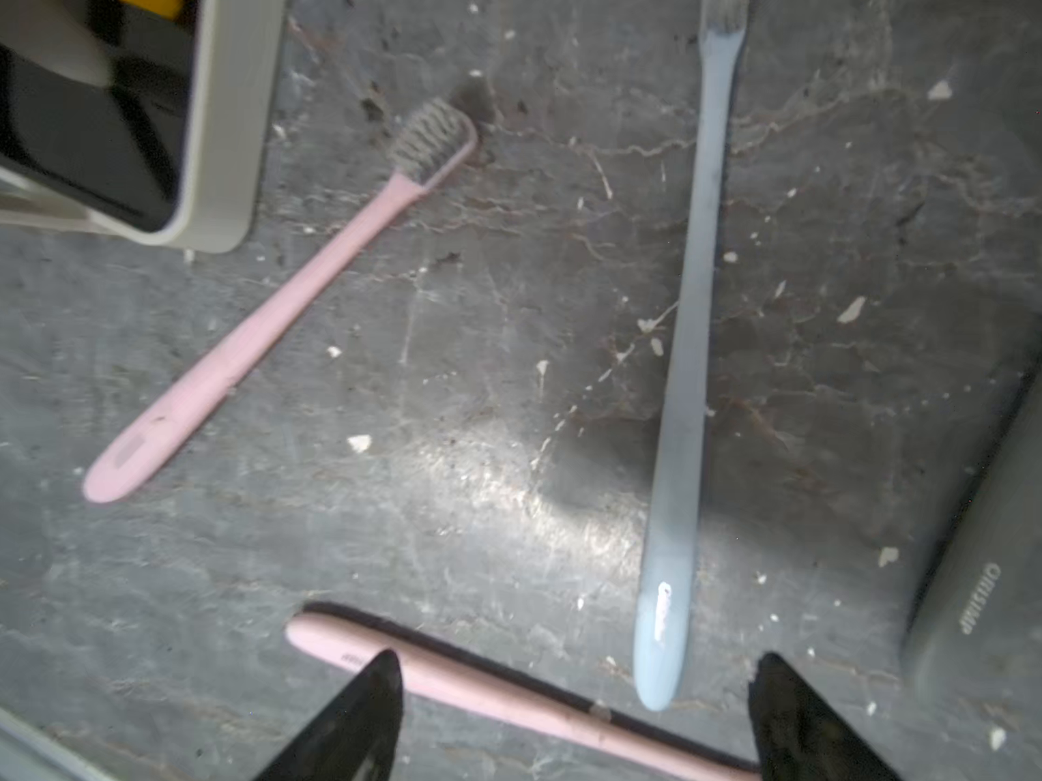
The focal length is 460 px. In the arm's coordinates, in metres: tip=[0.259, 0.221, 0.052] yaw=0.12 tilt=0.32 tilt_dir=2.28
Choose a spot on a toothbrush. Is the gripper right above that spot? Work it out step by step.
Toothbrush: at (433, 143)
Where the gripper would land: (614, 561)
Gap right in the image ≈ -0.046 m
Gap up in the image ≈ 0.107 m
Image right, in the arm's axes = (cos(yaw), sin(yaw)) = (cos(0.12), sin(0.12)) = (0.993, 0.120)
Image up, in the arm's axes = (-sin(yaw), cos(yaw)) = (-0.120, 0.993)
Move = gap right · image right + gap up · image up = -0.046 · (0.993, 0.120) + 0.107 · (-0.120, 0.993) = (-0.059, 0.101) m
New position = tip + move = (0.259, 0.221) + (-0.059, 0.101) = (0.200, 0.322) m
Distance to move = √((-0.059)² + 0.101²) = 0.117 m
Lined up (within 0.02 m)? 0.117 ≥ 0.02, so no
